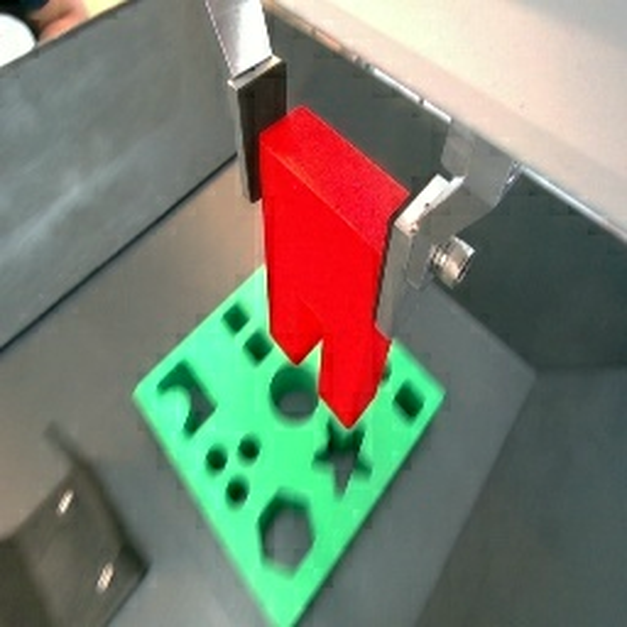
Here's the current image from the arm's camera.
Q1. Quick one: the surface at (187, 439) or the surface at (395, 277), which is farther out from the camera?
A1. the surface at (187, 439)

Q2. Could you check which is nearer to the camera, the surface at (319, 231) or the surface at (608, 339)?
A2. the surface at (319, 231)

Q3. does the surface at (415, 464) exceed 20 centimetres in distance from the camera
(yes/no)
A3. yes

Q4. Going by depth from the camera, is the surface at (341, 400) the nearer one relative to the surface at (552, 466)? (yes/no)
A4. yes

